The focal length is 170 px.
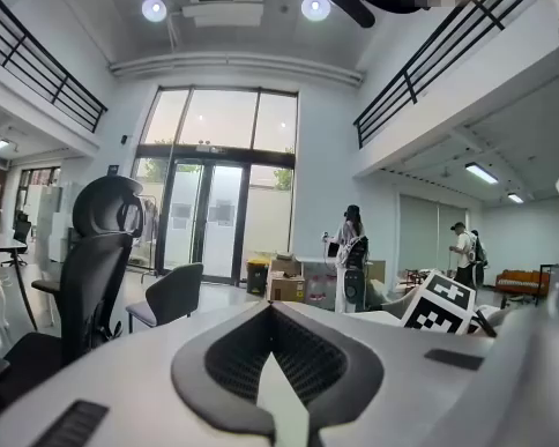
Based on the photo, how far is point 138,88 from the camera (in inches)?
108.58

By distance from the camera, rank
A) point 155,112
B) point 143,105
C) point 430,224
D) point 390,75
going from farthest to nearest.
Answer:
point 430,224 > point 155,112 > point 143,105 > point 390,75

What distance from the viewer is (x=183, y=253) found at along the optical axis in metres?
3.086

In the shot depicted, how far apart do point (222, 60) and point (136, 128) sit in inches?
93.71

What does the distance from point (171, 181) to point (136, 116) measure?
1.802 meters

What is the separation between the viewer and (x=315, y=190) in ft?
10.716

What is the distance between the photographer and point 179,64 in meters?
2.696

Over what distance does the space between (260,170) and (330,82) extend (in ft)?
9.036

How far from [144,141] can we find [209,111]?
164.0cm

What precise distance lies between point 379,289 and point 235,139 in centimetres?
409.9

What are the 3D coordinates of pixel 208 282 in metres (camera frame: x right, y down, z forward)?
(-1.349, 1.142, 3.122)

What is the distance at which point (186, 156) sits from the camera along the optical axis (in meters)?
3.158

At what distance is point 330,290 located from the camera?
2.555 metres

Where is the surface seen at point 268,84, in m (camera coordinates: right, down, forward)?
(-0.220, -3.218, 3.395)

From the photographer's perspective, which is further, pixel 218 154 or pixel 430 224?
pixel 430 224

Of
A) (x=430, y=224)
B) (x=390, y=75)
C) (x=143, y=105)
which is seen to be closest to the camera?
(x=390, y=75)

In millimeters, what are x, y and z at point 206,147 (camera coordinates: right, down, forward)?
(-1489, -1559, 3213)

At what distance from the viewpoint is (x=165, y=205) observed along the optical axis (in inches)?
119.51

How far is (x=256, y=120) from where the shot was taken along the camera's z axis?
347.0cm

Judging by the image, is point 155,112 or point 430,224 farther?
point 430,224

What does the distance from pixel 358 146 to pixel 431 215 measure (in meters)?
2.606

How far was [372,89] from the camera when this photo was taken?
2.853 m

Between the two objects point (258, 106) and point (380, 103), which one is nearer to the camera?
point (380, 103)
